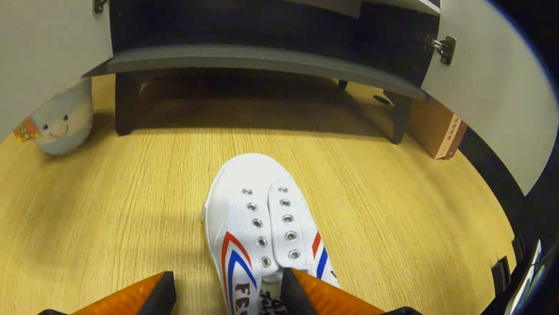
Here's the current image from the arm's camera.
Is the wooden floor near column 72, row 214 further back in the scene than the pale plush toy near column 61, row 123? no
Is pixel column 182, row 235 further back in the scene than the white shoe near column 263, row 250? yes
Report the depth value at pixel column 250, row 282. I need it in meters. 0.123 meters
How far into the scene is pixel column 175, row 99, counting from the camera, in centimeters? 36.5 centimeters
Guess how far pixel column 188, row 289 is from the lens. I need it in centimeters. 14.1 centimeters
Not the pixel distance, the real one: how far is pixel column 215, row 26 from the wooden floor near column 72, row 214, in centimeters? 47.6 centimeters
